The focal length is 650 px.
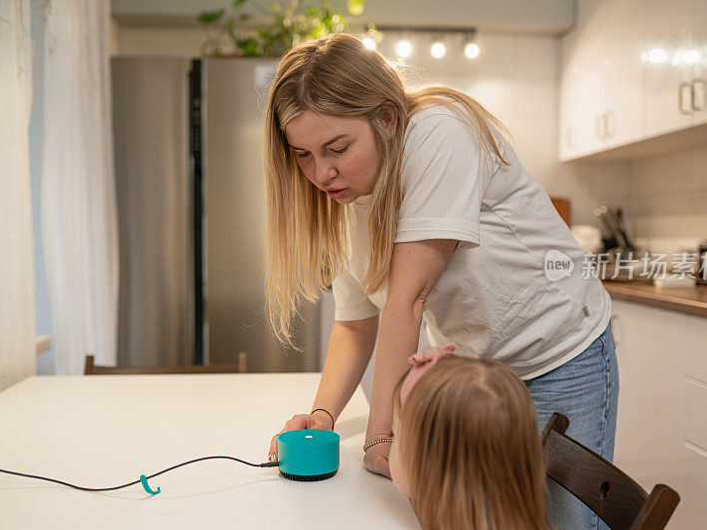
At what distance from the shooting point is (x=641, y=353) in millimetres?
2344

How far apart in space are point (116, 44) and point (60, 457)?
294 centimetres

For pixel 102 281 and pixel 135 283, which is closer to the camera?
pixel 102 281

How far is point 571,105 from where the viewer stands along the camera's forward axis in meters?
3.48

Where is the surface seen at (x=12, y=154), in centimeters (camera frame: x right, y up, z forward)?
(-79, 26, 153)

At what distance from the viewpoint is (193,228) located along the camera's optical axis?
2.91 m

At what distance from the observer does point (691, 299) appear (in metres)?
2.10

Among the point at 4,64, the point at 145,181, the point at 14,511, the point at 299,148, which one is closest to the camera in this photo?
the point at 14,511

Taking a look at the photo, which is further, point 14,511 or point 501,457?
point 14,511

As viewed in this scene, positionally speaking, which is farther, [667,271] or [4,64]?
[667,271]

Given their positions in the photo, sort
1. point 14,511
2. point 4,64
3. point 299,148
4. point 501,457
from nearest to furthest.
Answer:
point 501,457 → point 14,511 → point 299,148 → point 4,64

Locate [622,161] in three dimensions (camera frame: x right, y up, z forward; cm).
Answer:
(150, 58, 362)

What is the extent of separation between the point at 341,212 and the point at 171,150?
1.90 metres

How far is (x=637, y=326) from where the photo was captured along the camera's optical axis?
7.83 feet

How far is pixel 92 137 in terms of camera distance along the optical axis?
7.94 feet

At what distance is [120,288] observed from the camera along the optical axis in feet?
9.56

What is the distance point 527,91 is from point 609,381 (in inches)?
110

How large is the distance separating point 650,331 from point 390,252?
1645mm

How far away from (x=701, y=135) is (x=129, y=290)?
8.26ft

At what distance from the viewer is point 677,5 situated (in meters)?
2.50

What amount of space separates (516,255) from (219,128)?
2.07 metres

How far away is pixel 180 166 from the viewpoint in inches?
113

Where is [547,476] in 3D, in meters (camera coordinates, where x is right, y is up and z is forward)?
(0.30, -0.32, 0.99)
